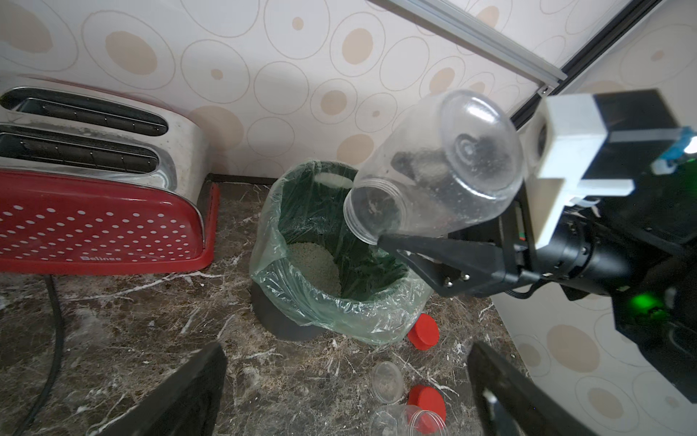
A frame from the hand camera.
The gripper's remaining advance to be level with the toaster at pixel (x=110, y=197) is 190 mm.
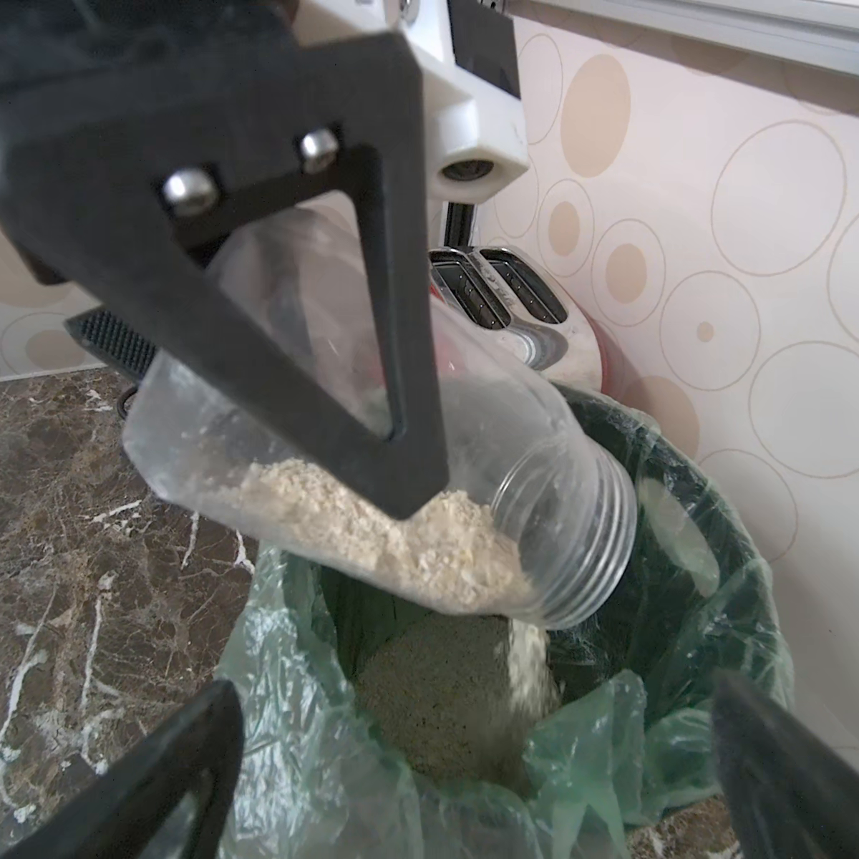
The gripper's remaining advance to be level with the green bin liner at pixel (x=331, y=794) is 8 mm.
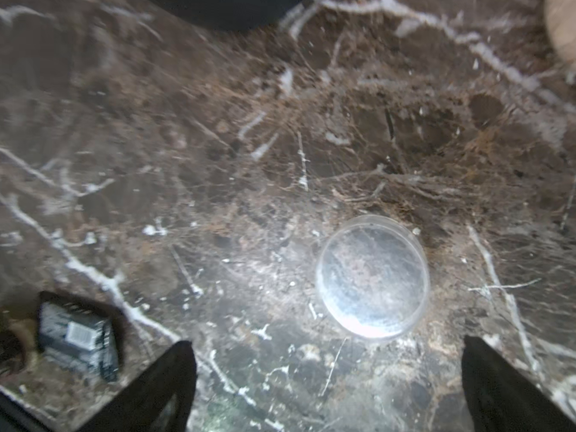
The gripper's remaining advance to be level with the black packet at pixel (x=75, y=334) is 94 mm.
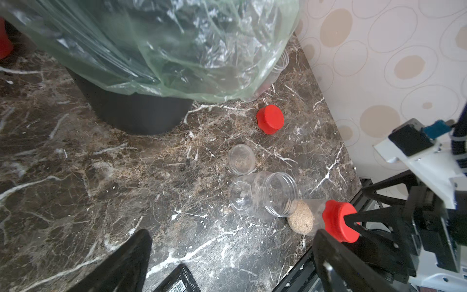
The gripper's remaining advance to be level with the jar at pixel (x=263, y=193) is 123 mm.
